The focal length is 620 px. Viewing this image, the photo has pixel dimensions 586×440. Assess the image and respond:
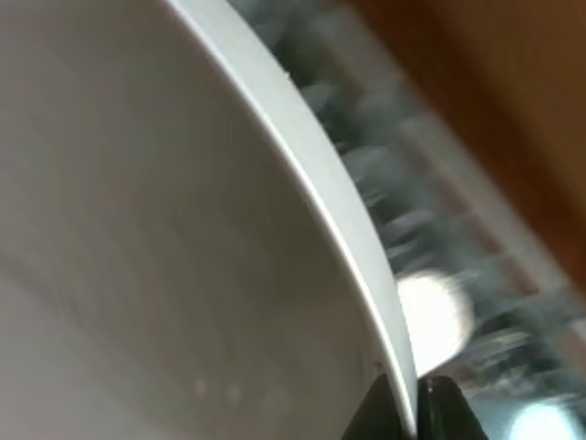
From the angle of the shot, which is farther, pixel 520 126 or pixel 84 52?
pixel 520 126

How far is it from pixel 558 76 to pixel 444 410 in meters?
0.549

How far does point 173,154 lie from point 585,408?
452 mm

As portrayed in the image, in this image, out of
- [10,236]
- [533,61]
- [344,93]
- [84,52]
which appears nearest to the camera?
[84,52]

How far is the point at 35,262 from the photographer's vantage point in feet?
0.444

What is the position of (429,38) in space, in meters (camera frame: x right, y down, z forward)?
(0.138, -0.183, 0.600)

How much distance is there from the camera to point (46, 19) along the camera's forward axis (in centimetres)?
10.2

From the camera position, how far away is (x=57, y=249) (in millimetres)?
132

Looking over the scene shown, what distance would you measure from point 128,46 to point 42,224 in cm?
4.6

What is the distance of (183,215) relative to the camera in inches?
4.60

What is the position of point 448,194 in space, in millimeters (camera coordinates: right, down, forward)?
(114, -19, 441)

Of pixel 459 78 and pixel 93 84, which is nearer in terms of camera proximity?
pixel 93 84

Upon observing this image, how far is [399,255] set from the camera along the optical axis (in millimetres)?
482

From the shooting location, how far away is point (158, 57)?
99 millimetres

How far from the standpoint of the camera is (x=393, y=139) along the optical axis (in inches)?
17.72

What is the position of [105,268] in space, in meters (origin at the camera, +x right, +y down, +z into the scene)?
(-0.036, 0.009, 0.131)

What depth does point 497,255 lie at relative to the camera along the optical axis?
44.0cm

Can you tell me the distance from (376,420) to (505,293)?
406mm

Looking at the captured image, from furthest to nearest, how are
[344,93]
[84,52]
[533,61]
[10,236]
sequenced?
1. [533,61]
2. [344,93]
3. [10,236]
4. [84,52]

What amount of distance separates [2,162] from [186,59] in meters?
0.046

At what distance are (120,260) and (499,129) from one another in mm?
527

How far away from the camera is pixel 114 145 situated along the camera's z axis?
113 millimetres

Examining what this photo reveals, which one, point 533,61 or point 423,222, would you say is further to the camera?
point 533,61
